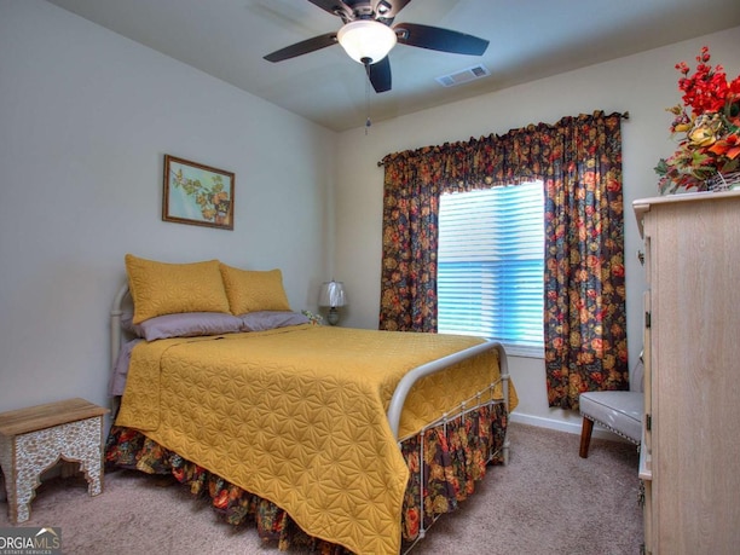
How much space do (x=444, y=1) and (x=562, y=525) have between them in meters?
2.80

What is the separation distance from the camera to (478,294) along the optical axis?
11.5ft

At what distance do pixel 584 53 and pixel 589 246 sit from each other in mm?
1354

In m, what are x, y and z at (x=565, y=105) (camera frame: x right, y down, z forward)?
(1.51, -1.33, 3.09)

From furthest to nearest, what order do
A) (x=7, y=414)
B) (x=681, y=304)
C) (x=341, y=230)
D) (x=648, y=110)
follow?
(x=341, y=230)
(x=648, y=110)
(x=7, y=414)
(x=681, y=304)

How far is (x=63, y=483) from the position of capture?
2.22 m

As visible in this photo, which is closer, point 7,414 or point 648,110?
point 7,414

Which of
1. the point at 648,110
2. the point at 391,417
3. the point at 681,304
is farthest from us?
the point at 648,110

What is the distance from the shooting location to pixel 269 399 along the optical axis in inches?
66.2

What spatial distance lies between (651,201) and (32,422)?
2.73 meters

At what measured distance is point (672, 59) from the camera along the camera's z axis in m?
2.71

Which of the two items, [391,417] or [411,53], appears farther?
[411,53]

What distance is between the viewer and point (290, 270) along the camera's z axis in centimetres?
385

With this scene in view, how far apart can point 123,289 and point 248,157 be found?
1548 millimetres

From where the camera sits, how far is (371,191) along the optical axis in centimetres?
412

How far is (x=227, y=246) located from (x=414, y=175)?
1.80 meters

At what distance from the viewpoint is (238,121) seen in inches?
133

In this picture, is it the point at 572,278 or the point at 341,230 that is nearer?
the point at 572,278

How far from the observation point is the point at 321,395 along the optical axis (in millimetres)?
1540

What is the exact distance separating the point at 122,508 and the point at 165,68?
281cm

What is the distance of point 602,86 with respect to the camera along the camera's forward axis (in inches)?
116

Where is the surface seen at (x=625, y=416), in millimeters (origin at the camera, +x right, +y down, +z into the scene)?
(1409, 767, 2212)

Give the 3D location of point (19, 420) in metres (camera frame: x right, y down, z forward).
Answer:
(-1.72, 0.70, 1.93)
